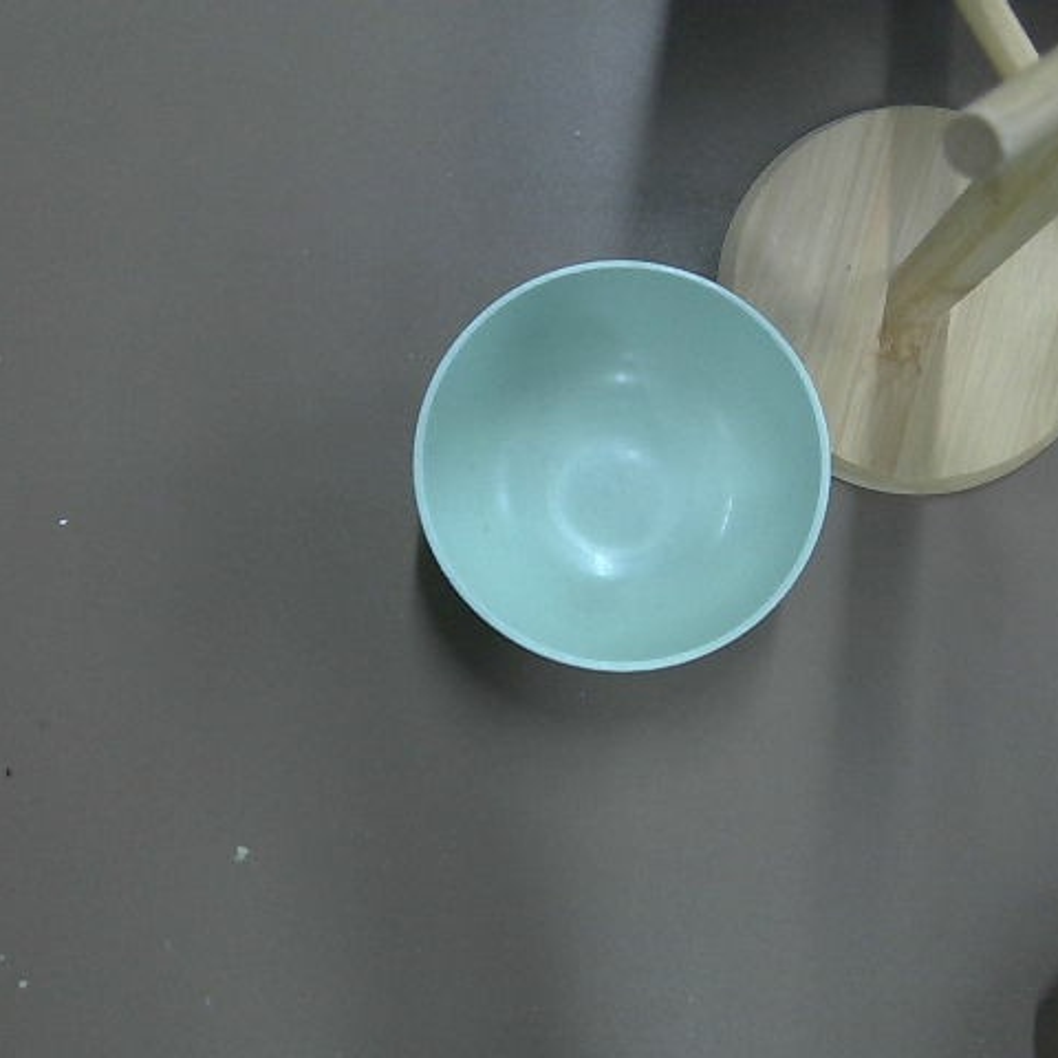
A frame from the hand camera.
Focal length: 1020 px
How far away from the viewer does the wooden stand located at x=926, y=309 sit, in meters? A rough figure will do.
I'd estimate 0.36 m.
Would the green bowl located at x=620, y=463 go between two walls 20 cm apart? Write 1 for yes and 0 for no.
1
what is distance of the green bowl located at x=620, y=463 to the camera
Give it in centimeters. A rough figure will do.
I'd estimate 38 cm.
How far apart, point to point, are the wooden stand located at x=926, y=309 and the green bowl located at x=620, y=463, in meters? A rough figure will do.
Looks like 0.12 m.
